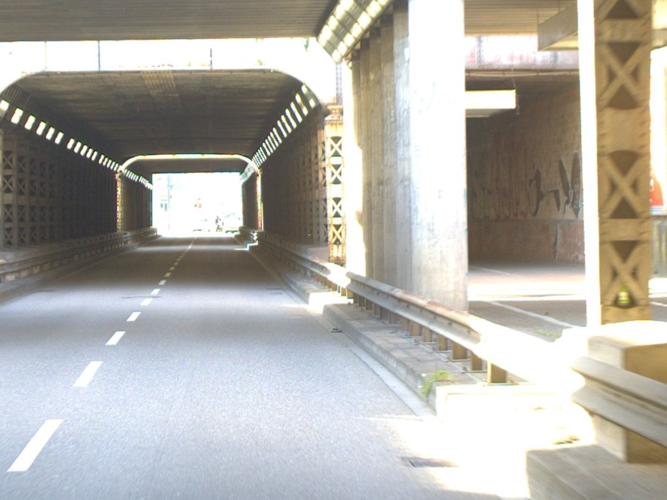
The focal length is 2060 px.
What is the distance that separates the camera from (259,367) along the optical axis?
21403 millimetres

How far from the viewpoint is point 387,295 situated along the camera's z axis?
93.3ft

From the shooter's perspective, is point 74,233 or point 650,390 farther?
point 74,233

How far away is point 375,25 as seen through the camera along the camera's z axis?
29682 mm

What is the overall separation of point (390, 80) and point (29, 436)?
18.4 metres

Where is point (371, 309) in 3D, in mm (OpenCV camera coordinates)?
(576, 895, 31295)

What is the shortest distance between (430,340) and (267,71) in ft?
73.2

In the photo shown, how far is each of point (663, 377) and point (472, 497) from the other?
4.87ft

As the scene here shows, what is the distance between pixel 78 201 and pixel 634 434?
56.9m

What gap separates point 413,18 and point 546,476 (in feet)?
55.7

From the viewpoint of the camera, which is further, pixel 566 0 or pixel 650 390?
pixel 566 0

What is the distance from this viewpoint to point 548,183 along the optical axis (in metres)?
57.8

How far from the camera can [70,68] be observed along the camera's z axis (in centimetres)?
4471

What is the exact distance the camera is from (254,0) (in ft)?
98.9

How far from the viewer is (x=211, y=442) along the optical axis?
47.7 ft

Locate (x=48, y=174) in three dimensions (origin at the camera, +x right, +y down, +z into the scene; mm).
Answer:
(-7621, -2009, 54952)

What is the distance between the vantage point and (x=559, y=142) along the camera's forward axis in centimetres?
5559

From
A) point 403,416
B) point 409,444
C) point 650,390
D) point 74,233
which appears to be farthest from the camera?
point 74,233

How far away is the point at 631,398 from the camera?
35.7 feet

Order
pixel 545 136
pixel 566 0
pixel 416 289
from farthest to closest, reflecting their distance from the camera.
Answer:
pixel 545 136 → pixel 566 0 → pixel 416 289

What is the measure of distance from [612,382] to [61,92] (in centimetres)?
4169

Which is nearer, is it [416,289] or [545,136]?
[416,289]

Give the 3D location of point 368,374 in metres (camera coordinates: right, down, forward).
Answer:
(0.35, 1.24, 20.76)
